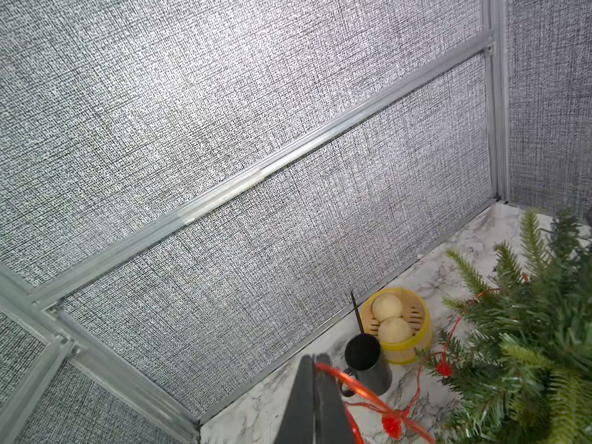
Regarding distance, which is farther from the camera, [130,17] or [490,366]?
[130,17]

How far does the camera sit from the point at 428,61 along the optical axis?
0.63 metres

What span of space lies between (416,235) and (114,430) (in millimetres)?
883

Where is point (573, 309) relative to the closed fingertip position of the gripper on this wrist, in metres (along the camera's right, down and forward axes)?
(0.232, 0.018, 0.103)

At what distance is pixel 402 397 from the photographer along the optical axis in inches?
19.37

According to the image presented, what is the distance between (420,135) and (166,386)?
93.5 centimetres

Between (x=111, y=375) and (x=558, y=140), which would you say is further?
(x=558, y=140)

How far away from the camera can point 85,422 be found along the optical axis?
48.8cm

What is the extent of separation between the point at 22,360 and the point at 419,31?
3.420 feet

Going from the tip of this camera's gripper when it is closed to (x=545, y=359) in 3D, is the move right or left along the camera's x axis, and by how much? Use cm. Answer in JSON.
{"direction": "right", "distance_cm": 21.5}

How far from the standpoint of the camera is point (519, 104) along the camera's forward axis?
665mm

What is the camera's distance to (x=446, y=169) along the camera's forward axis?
2.451ft

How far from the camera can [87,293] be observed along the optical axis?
535 mm

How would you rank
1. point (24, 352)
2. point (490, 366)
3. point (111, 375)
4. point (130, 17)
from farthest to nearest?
point (111, 375), point (24, 352), point (130, 17), point (490, 366)

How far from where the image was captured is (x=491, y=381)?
0.862 ft

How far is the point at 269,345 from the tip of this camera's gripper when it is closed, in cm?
69.1

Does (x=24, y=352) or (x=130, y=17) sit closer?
(x=130, y=17)

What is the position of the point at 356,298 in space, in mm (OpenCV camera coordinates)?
(191, 224, 761)

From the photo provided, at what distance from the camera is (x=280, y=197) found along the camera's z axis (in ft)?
2.00

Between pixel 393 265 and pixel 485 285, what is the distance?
47.8 centimetres

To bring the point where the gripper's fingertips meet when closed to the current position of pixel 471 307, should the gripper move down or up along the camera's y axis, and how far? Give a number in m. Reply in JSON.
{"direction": "down", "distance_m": 0.050}

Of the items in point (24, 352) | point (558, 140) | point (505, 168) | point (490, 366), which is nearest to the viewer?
point (490, 366)

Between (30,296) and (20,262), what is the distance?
0.06 meters

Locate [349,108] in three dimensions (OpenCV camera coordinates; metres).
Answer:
(0.132, -0.255, 0.599)

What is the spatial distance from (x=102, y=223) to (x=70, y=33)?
11.53 inches

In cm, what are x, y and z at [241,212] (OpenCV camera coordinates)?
(-12.5, -2.0, 58.8)

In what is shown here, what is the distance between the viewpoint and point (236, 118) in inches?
20.86
